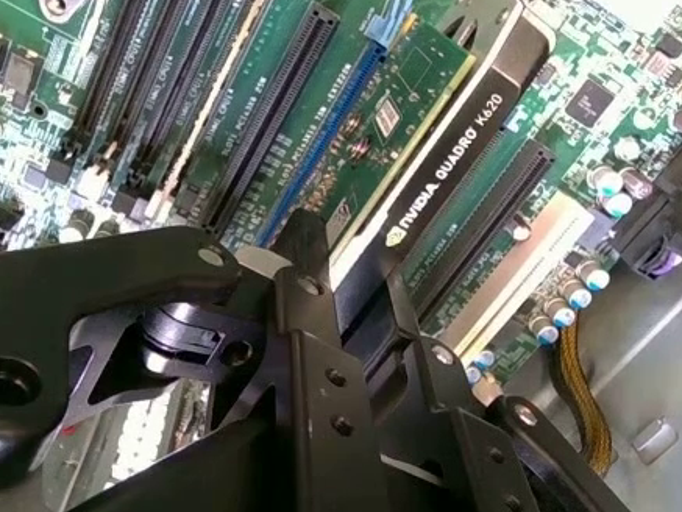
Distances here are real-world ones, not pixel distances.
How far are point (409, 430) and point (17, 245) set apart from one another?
0.161 metres

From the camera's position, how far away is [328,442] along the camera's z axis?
77 millimetres

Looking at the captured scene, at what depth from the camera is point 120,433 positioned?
0.607 ft

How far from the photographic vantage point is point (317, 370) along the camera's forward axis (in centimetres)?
9.1

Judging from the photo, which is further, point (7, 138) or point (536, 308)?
point (536, 308)

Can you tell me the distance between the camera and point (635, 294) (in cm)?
22.3

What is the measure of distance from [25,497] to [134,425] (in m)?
0.134

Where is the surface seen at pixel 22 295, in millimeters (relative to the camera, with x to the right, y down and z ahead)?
(-41, 5, 77)

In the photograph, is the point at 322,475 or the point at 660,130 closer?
the point at 322,475

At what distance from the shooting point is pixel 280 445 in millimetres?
79

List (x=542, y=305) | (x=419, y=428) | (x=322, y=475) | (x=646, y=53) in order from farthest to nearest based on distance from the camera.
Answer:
1. (x=542, y=305)
2. (x=646, y=53)
3. (x=419, y=428)
4. (x=322, y=475)

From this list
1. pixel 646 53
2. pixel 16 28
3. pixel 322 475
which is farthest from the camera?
pixel 646 53

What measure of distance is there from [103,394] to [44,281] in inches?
1.17

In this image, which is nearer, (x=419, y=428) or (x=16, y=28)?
(x=419, y=428)

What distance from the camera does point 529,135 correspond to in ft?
0.669

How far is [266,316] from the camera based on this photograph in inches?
4.37

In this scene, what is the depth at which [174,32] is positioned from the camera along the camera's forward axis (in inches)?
7.03

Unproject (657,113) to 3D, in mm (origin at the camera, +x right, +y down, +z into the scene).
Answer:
(101, -46, 204)

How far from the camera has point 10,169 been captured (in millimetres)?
194

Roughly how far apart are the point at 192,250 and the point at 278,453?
4.4cm

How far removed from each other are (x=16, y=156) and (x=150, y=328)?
0.401 feet

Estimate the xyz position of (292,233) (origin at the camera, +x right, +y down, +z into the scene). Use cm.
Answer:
(-1.1, -0.5, 14.2)

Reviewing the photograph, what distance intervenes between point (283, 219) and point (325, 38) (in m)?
0.058
